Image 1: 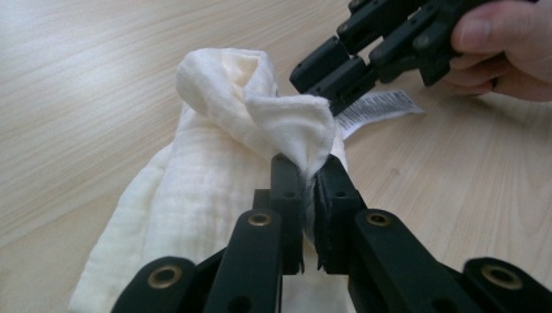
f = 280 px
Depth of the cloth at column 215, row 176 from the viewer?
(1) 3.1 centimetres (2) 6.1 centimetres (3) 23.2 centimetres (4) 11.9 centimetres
(4) 11.9 centimetres
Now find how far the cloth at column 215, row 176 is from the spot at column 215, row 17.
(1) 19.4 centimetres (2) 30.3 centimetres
(1) 19.4 centimetres
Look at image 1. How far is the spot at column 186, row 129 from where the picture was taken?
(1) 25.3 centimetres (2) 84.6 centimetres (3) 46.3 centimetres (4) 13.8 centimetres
(4) 13.8 centimetres
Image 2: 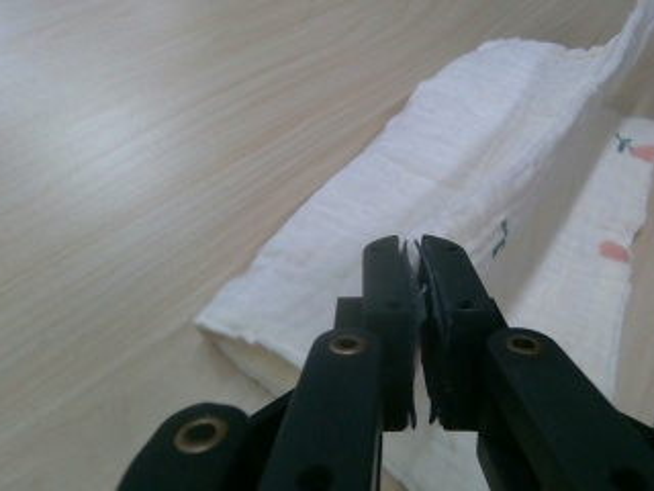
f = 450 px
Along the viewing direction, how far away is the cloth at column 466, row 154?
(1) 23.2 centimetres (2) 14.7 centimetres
(1) 23.2 centimetres
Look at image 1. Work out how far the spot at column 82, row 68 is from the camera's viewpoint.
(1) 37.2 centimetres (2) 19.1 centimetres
(2) 19.1 centimetres
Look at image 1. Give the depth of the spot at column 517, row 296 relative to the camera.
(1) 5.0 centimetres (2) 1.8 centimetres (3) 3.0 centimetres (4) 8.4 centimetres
(1) 5.0 centimetres
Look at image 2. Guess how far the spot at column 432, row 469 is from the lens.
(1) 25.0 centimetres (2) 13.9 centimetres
(2) 13.9 centimetres
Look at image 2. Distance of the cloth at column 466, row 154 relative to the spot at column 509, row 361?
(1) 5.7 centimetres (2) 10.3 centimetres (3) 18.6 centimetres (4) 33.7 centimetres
(3) 18.6 centimetres
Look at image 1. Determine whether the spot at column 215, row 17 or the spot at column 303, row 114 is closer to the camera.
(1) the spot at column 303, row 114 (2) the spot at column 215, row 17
(1) the spot at column 303, row 114
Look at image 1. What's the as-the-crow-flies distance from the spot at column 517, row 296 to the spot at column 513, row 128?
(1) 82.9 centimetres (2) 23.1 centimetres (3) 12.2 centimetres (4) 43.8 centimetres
(2) 23.1 centimetres
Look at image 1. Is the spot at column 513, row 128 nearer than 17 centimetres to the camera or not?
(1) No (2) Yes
(1) No
